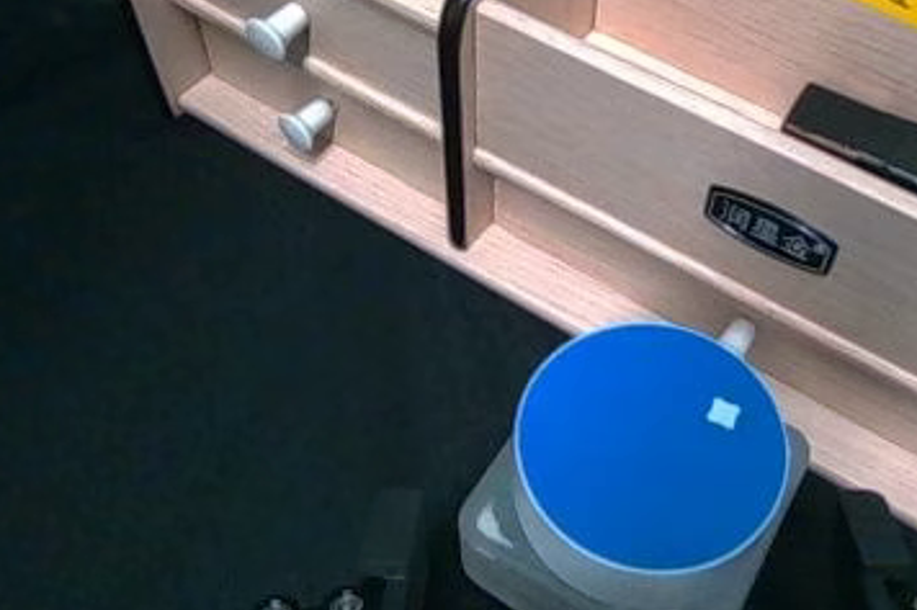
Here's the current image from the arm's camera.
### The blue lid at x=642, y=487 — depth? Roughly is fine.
About 0.19 m.

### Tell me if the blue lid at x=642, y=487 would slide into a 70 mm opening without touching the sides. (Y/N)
Y.

